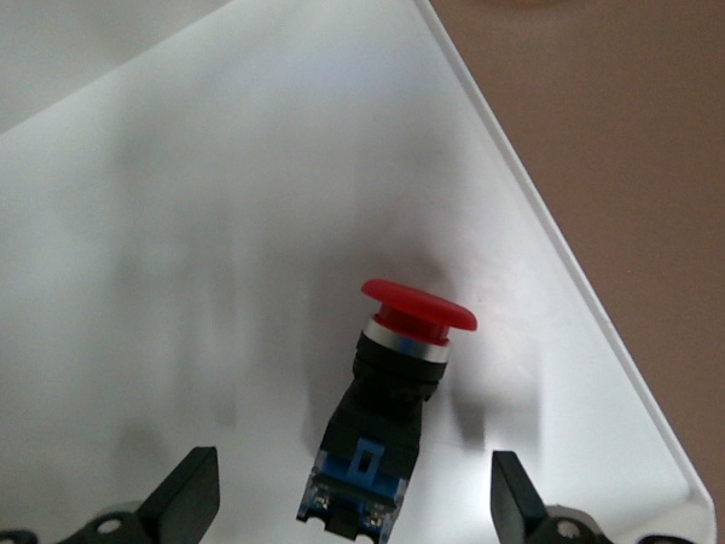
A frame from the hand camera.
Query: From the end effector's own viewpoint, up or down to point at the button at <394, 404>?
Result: up
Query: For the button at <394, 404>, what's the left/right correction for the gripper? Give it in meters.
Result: right by 0.012
